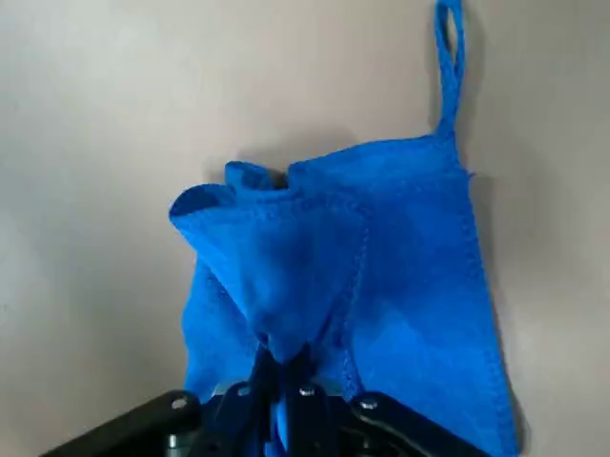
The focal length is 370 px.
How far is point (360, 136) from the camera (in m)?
0.146
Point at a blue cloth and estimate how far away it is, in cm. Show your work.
Pixel: (353, 262)
Endpoints: (196, 262), (475, 227)
Span in pixels = sqrt((475 - 196)^2 + (262 - 227)^2) = 281 px
Actual span ≈ 11.1 cm
Depth = focal length * actual span / span in pixels = 370 * 11.1 / 281 = 14.6 cm
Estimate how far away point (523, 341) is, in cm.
14.5
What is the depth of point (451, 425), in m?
0.156
